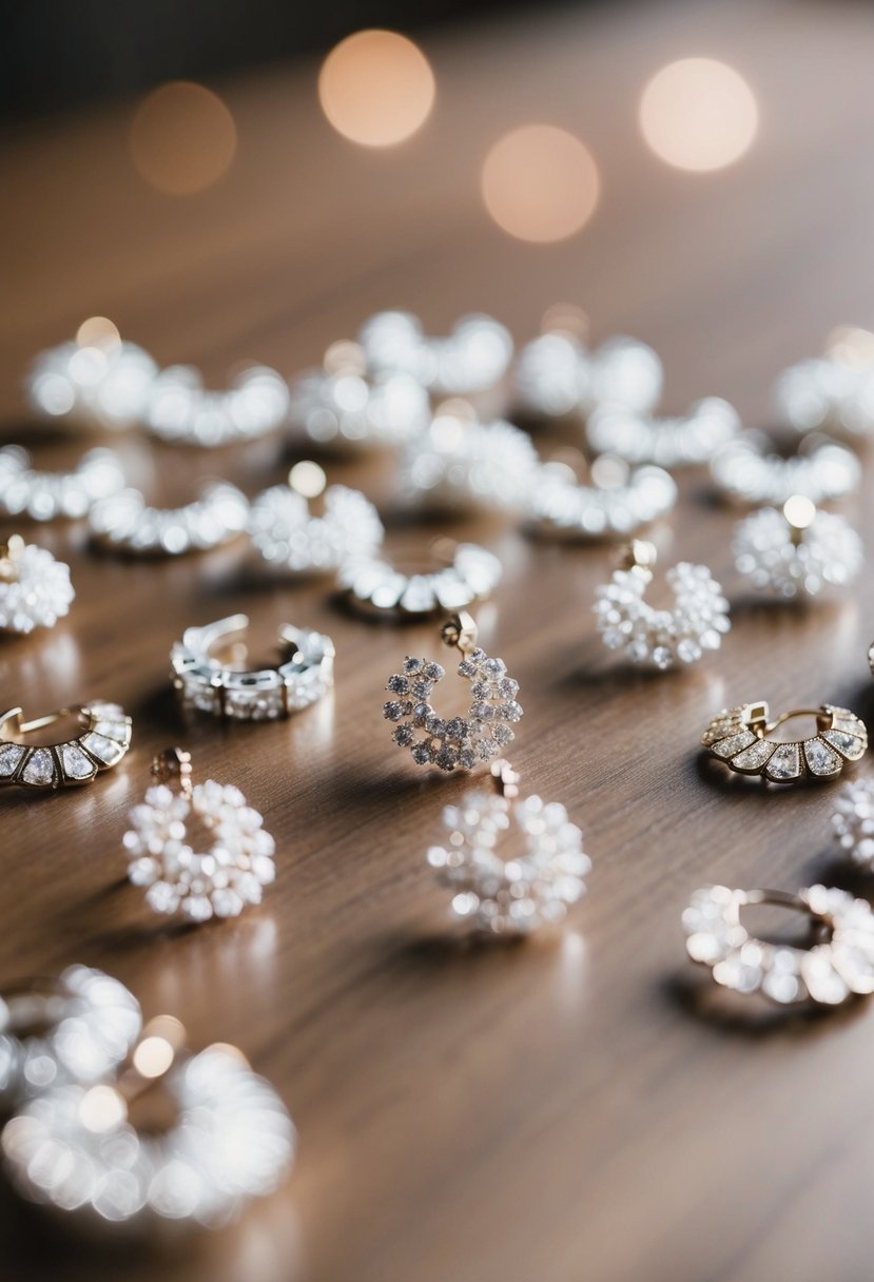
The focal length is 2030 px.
| the hoop earring at column 784, row 757 z distance from camera | 26 centimeters. |
| range the earring at column 517, row 876 to the hoop earring at column 784, row 757 | 5 centimeters. |
| lens-to-rhinestone earring at column 180, row 859 distance | 24 centimeters. |
| the earring at column 517, row 876 depth from viewpoint | 23 centimeters. |
